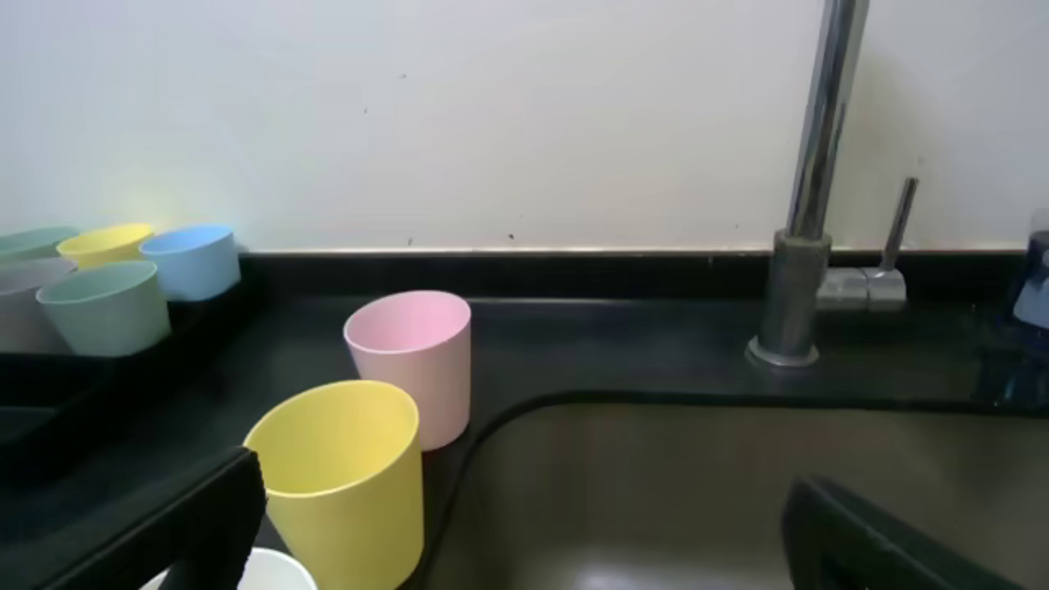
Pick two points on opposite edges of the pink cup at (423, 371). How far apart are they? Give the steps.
Physical size ~ 6.6 cm
Edge pixels: (358, 371), (471, 371)
Size in pixels = 471 - 358 = 113 px
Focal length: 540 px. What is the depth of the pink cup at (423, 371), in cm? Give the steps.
Distance = focal length * physical size / size in pixels = 540 * 6.6 / 113 = 31.5 cm
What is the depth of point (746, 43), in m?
0.406
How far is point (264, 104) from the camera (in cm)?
47.3
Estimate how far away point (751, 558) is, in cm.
26.0
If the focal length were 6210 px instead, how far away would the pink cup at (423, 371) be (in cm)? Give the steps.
Distance = focal length * physical size / size in pixels = 6210 * 6.6 / 113 = 362.7 cm
